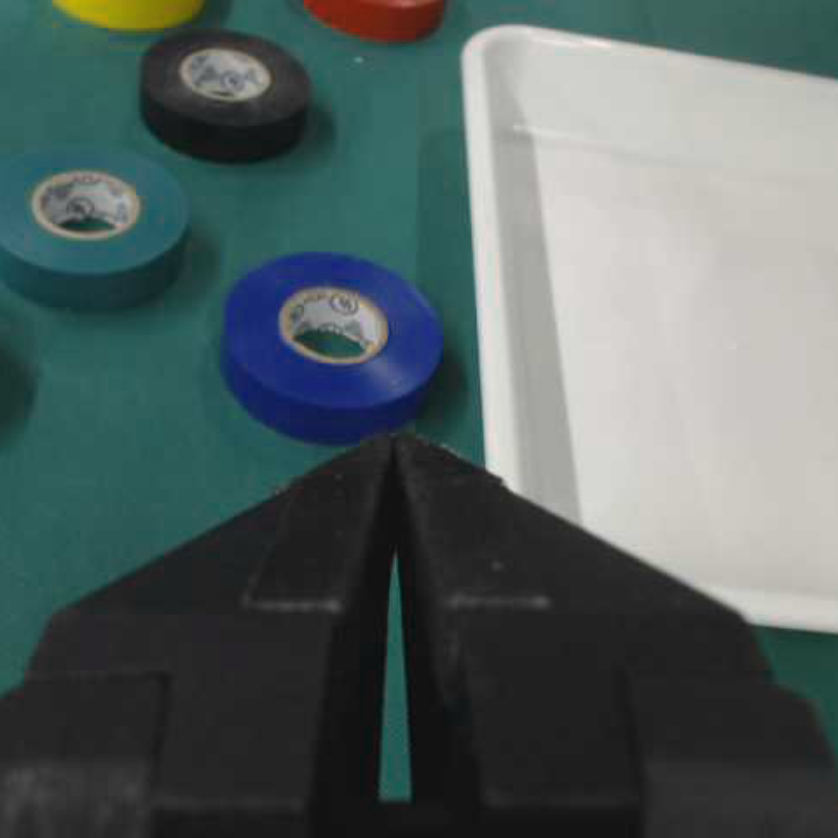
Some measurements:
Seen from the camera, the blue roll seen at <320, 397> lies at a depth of 35 cm.
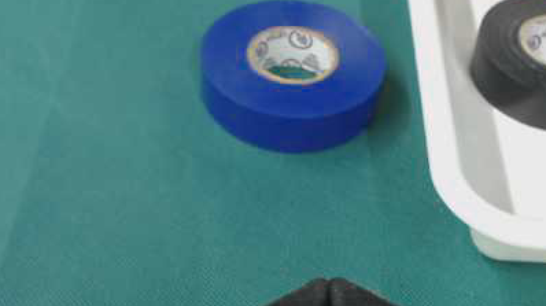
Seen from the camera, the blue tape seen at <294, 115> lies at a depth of 33 cm.
